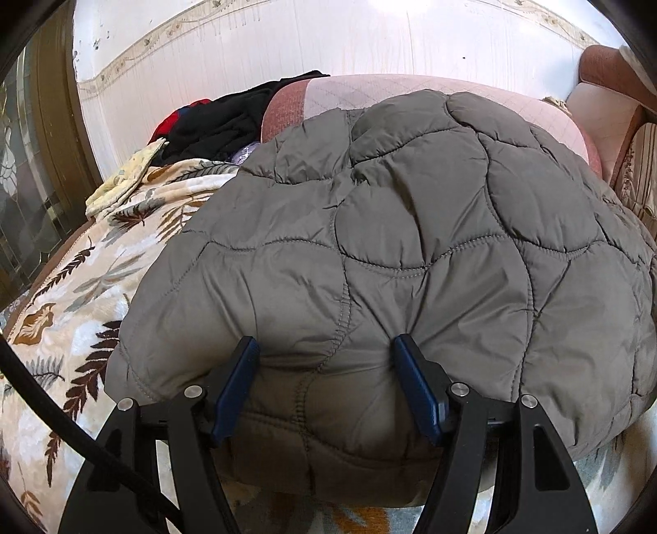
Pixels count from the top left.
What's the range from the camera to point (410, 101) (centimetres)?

17 cm

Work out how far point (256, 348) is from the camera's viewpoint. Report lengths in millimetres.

105 mm

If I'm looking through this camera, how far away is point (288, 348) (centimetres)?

11 cm

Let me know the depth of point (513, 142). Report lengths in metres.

0.13 m

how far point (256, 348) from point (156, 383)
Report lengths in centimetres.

6 cm

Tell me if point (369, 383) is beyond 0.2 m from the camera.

no

